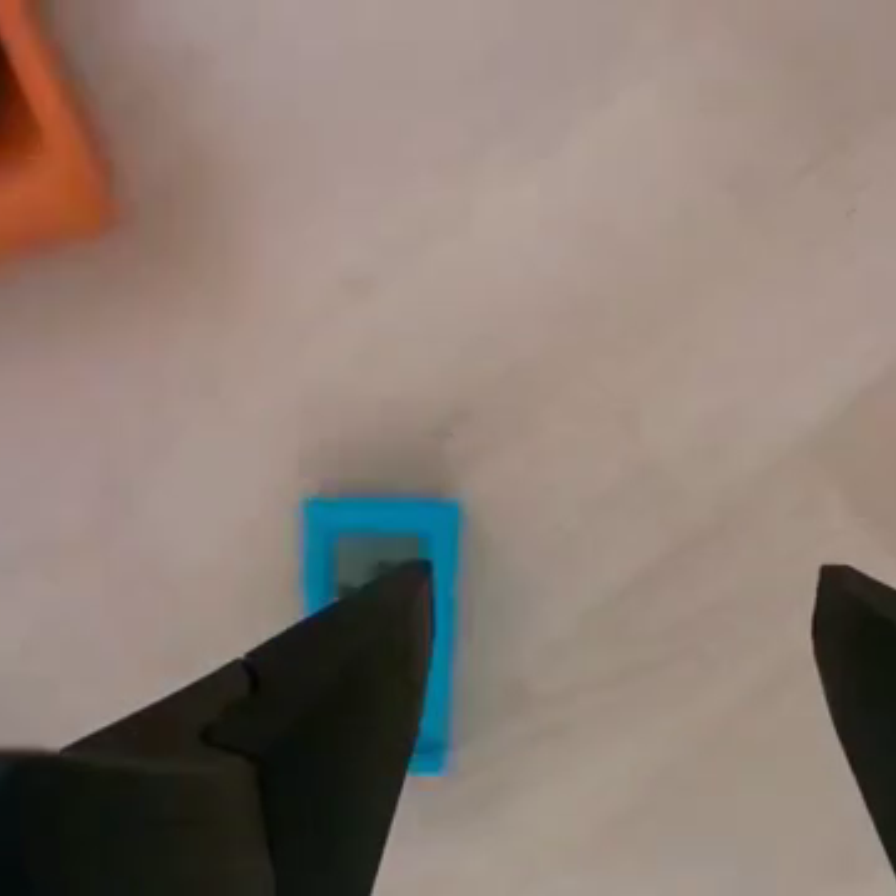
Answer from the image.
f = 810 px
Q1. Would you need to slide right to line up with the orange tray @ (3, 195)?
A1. No.

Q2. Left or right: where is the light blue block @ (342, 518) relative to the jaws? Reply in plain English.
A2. In the photo, the light blue block @ (342, 518) is found to the left of the gripper.

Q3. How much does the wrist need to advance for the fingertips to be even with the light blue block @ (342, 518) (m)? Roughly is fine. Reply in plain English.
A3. The light blue block @ (342, 518) lies ahead of the gripper tips, along the gripper axis, by 0.07 m.

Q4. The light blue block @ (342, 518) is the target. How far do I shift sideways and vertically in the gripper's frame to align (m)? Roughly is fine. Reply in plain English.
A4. Aligning the claw with the light blue block @ (342, 518) in gripper coordinates takes 0.06 m left and 0.02 m down.

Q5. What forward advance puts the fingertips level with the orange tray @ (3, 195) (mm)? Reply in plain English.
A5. The gripper's remaining advance to be level with the orange tray @ (3, 195) is 37 mm.

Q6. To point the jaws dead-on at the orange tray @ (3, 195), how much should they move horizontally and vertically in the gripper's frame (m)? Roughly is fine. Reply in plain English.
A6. To line the gripper up with the orange tray @ (3, 195) in its own frame, it should move 0.10 m left and 0.05 m up.

